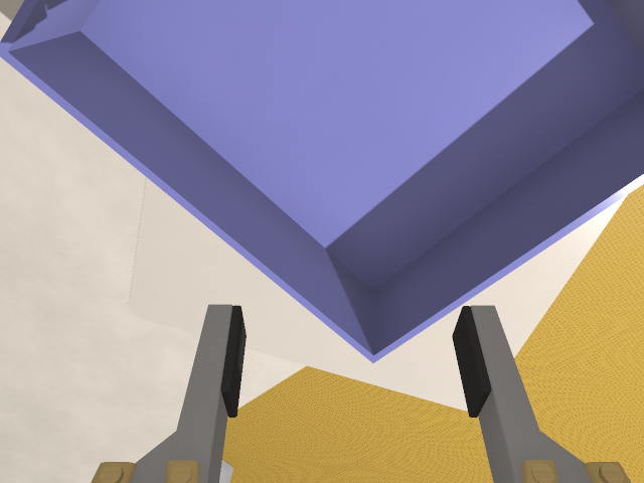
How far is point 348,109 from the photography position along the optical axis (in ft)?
1.137

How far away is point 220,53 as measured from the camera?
1.098 feet

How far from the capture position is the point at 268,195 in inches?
15.13

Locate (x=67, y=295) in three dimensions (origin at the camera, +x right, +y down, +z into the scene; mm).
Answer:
(-228, 48, 453)

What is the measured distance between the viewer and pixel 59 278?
44.4 cm

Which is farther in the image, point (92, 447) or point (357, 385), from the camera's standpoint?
point (357, 385)

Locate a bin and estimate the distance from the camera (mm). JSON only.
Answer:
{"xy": [360, 133], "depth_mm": 354}

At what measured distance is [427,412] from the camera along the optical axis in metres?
1.531

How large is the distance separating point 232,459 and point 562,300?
117.2 centimetres

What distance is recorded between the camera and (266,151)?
36.7 cm

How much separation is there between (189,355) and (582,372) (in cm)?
128.4

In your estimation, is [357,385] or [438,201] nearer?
[438,201]

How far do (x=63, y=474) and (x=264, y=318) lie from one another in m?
0.352

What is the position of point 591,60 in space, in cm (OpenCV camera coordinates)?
(17.0, -11.4, 31.9)

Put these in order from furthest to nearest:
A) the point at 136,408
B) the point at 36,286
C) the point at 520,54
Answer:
the point at 136,408 → the point at 36,286 → the point at 520,54

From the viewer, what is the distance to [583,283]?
4.138 feet

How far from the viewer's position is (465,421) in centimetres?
153.8

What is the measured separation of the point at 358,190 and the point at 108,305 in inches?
9.96
